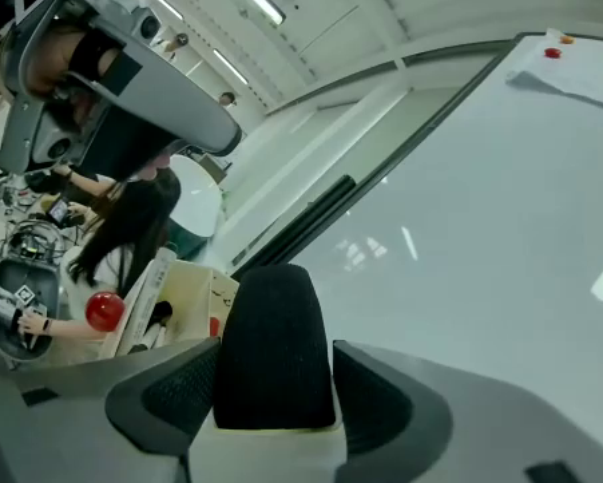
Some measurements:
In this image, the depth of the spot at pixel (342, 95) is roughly 223.0 centimetres.
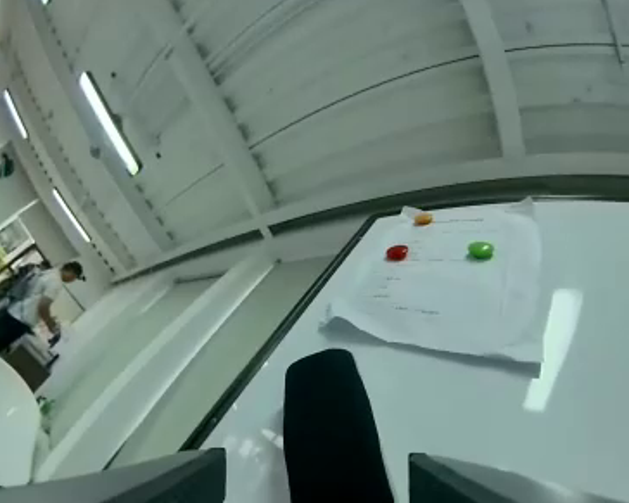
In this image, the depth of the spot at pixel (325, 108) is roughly 160.8 centimetres.
